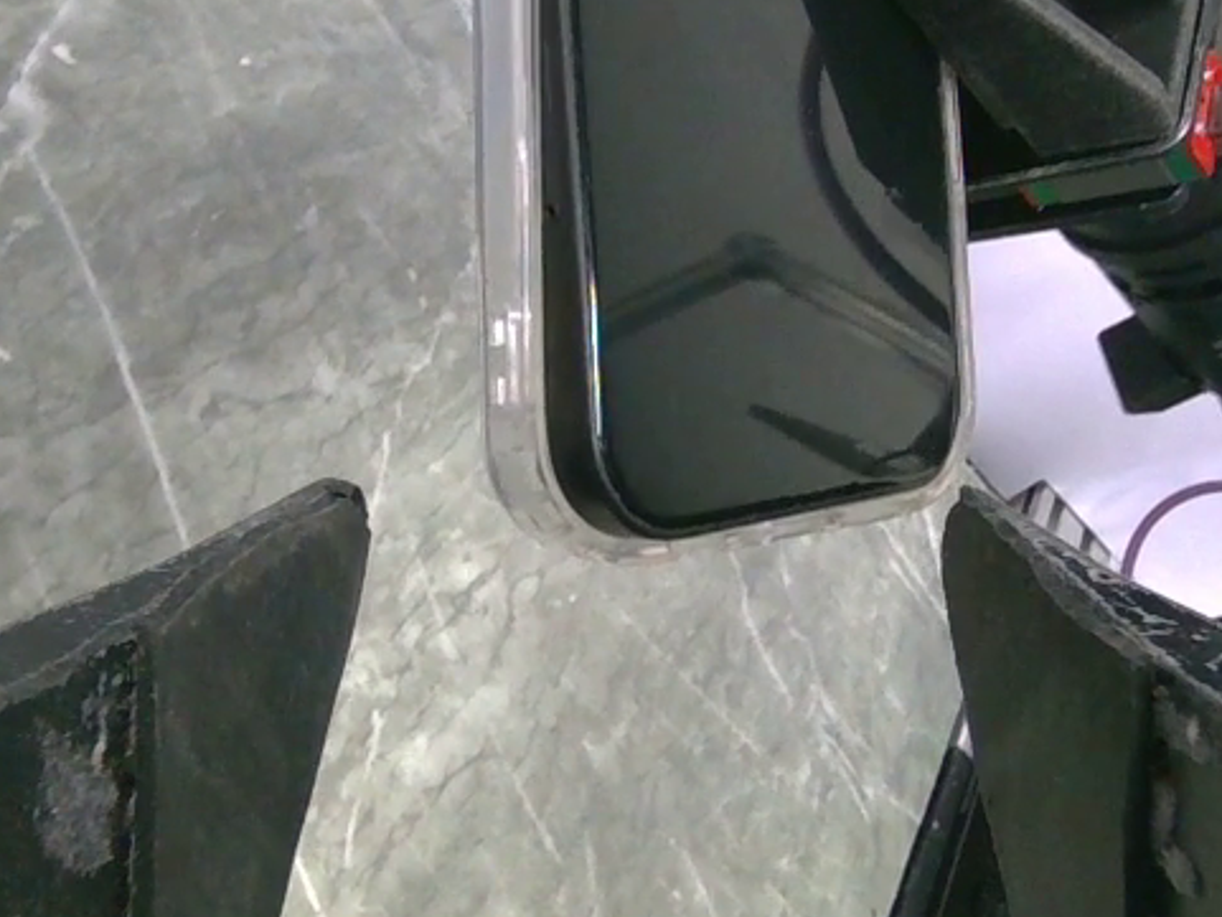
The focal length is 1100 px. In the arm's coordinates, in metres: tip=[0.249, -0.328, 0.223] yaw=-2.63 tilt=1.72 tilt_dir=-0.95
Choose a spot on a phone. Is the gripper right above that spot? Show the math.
Phone: at (725, 224)
Spot straight below the gripper: (651, 501)
Offset right in the picture ≈ -0.019 m, after correcting for the viewing angle (in raw pixels, the point is right of the landing spot)
Offset up in the picture ≈ 0.003 m
Picture right, in the arm's axes = (cos(yaw), sin(yaw)) = (cos(-2.63), sin(-2.63)) = (-0.872, -0.490)
Picture up, in the arm's axes = (-sin(yaw), cos(yaw)) = (0.490, -0.872)
Move = offset right × picture right + offset up × picture up = -0.019 × (-0.872, -0.490) + 0.003 × (0.490, -0.872) = (0.018, 0.007) m
New position = tip + move = (0.249, -0.328) + (0.018, 0.007) = (0.267, -0.321) m
Distance to move = √(0.018² + 0.007²) = 0.019 m
Lined up (within 0.02 m)? 0.019 < 0.02, so yes
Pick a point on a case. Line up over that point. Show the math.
Case: at (514, 176)
Spot straight below the gripper: (651, 501)
Offset right in the picture ≈ -0.043 m
Offset up in the picture ≈ -0.006 m, after correcting for the viewing angle (in raw pixels, the point is above the landing spot)
Picture right, in the arm's axes = (cos(yaw), sin(yaw)) = (cos(-2.63), sin(-2.63)) = (-0.872, -0.490)
Picture up, in the arm's axes = (-sin(yaw), cos(yaw)) = (0.490, -0.872)
Move = offset right × picture right + offset up × picture up = -0.043 × (-0.872, -0.490) + (-0.006) × (0.490, -0.872) = (0.035, 0.026) m
New position = tip + move = (0.249, -0.328) + (0.035, 0.026) = (0.284, -0.302) m
Distance to move = √(0.035² + 0.026²) = 0.044 m
Lined up to begin with (within 0.02 m)? 0.044 ≥ 0.02, so no
